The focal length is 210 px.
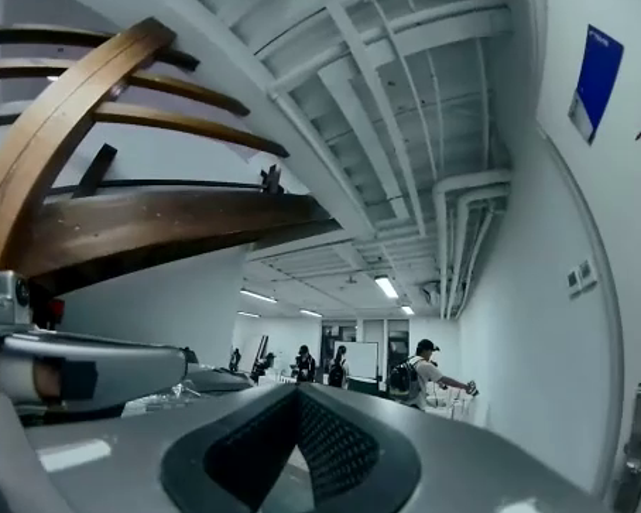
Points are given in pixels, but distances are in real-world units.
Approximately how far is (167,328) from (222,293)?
68.8 centimetres

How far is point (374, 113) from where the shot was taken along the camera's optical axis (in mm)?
996

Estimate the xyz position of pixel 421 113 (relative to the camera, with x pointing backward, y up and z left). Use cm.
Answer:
(-87.6, 67.5, -47.8)

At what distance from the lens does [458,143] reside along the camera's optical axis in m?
1.20

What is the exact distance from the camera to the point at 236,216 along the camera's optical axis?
0.88 m

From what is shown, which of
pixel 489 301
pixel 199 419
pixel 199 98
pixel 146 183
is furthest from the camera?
pixel 489 301

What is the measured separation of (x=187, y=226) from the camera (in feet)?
2.20

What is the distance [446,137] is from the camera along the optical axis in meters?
1.18

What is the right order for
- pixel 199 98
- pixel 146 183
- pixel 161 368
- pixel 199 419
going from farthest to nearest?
pixel 146 183
pixel 199 98
pixel 161 368
pixel 199 419

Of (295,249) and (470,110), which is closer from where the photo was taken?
(470,110)

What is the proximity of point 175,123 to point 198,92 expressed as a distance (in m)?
0.22

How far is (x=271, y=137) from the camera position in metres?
1.10

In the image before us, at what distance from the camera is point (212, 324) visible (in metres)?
1.88

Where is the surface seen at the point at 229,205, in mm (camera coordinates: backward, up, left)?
(-855, 224, 385)

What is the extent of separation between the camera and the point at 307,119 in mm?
1139

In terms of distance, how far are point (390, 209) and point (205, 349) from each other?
2167mm

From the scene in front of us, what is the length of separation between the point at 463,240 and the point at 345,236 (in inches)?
42.62

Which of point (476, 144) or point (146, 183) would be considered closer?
point (476, 144)

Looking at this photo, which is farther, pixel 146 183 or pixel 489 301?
pixel 489 301

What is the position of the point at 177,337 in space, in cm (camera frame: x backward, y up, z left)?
(-152.2, -68.3, 124.6)

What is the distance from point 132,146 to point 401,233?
8.319ft

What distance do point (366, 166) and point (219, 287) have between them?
1.78m

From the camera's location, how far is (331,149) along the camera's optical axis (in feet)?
4.69
